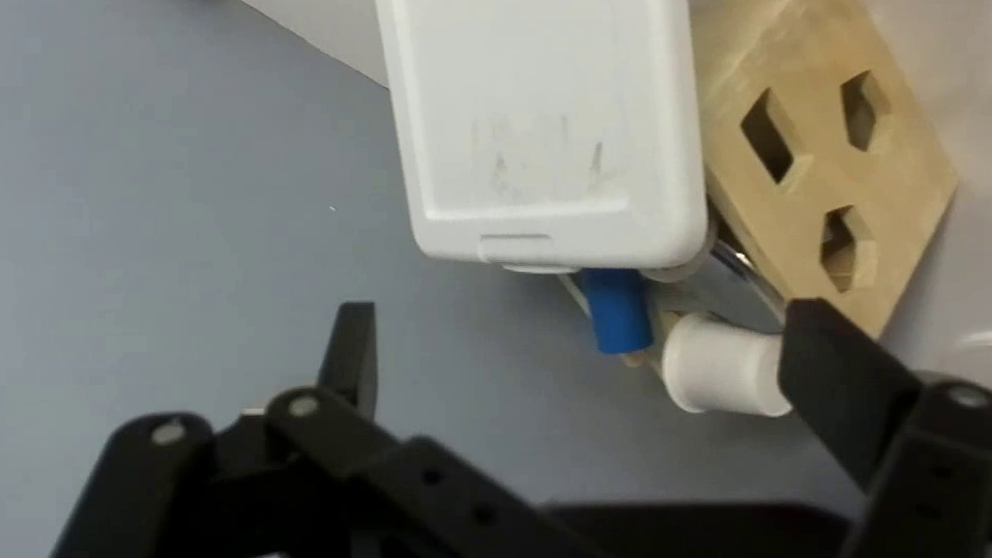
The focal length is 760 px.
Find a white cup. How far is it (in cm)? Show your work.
Location: (720, 358)
Edges: (725, 411), (730, 325)
Size in the image = √((730 − 725)² + (411 − 325)²) = 86 px
Real size ≈ 3.9 cm
Depth = focal length × real size ÷ size in the image = 760 × 3.9 ÷ 86 = 34.5 cm
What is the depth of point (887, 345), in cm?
50.6
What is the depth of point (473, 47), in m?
0.350
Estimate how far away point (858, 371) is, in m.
0.131
